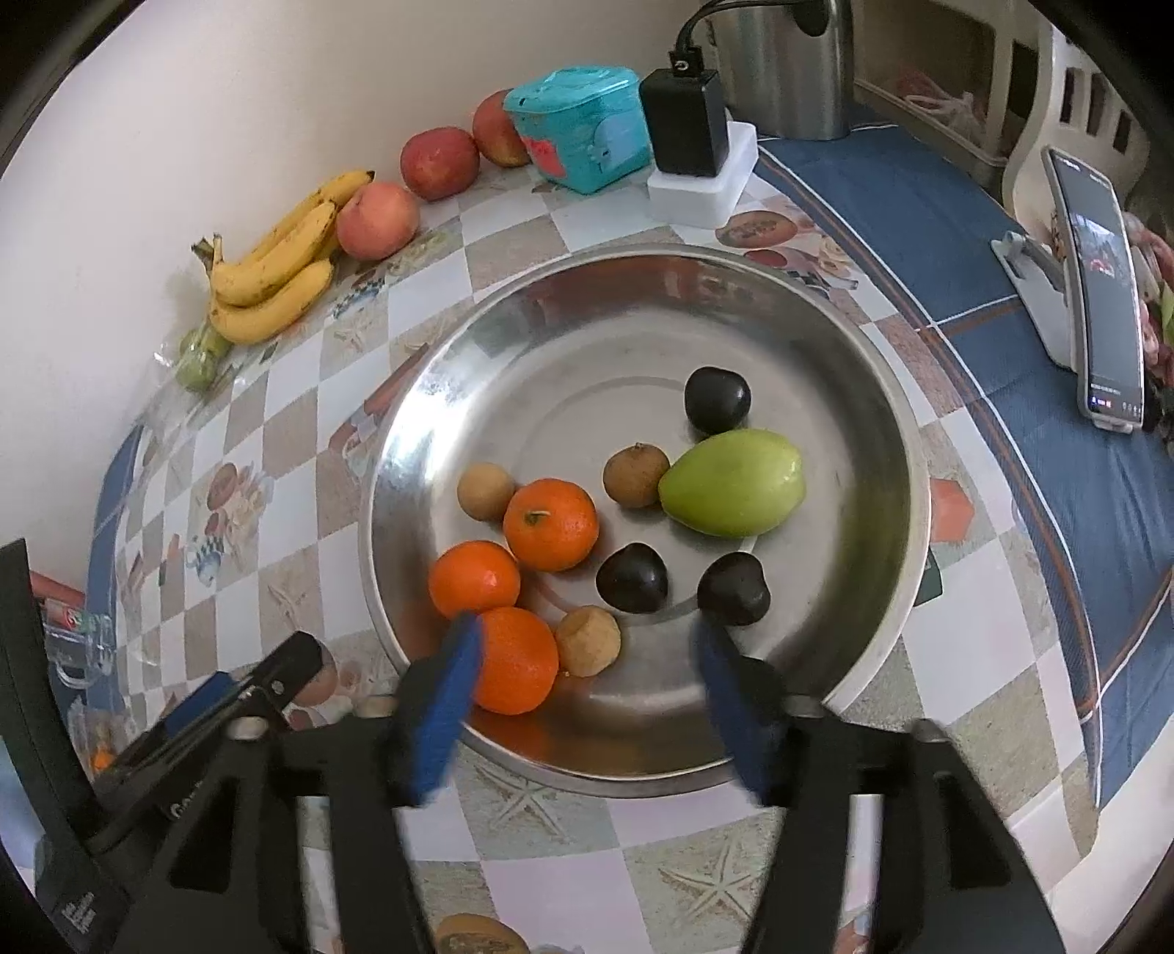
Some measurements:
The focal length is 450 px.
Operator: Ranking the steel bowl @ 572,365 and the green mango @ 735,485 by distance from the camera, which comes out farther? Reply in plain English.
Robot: Of the two, the steel bowl @ 572,365 and the green mango @ 735,485, the farther is the steel bowl.
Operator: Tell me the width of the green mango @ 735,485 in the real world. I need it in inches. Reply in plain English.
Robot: The green mango @ 735,485 measures 1.5 in across.
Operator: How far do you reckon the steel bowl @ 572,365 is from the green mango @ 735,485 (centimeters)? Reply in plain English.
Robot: Straight-line distance, the steel bowl @ 572,365 to the green mango @ 735,485: 11.4 cm.
